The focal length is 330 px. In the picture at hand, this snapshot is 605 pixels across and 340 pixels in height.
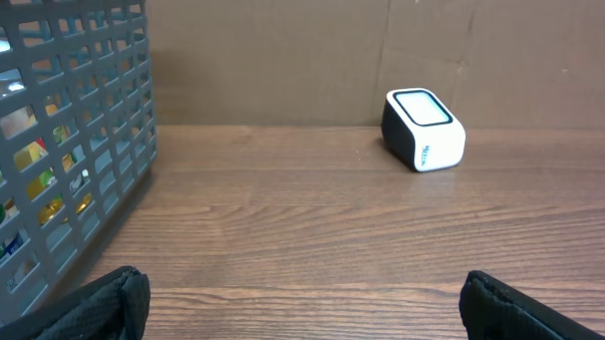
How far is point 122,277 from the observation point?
0.086 meters

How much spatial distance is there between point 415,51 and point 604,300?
1.409 feet

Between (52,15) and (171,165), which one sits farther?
(171,165)

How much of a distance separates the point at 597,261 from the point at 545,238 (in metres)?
0.047

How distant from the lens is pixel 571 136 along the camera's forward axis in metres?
0.616

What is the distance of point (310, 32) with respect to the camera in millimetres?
548

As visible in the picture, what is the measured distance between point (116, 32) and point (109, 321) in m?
0.295

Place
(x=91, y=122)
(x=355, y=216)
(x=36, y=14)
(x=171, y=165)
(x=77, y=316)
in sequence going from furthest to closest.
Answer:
(x=171, y=165) → (x=355, y=216) → (x=91, y=122) → (x=36, y=14) → (x=77, y=316)

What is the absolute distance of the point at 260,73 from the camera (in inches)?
22.85

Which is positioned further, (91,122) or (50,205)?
(91,122)

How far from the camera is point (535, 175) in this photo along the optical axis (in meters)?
0.485

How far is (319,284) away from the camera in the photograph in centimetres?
30.1

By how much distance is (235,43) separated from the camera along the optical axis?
0.555 meters

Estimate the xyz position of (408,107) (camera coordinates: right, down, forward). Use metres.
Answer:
(0.160, -0.094, 0.493)

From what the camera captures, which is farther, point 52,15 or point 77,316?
point 52,15

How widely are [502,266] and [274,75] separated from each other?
446 mm

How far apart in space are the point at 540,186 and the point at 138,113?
1.757ft

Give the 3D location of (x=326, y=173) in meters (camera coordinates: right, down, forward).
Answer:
(0.035, 0.004, 0.475)

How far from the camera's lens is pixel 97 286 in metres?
0.077

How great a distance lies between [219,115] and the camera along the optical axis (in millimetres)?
618

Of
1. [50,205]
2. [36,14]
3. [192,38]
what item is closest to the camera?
[36,14]

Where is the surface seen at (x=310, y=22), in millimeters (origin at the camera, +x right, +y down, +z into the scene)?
(13, -245, 540)

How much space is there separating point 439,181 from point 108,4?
437 millimetres
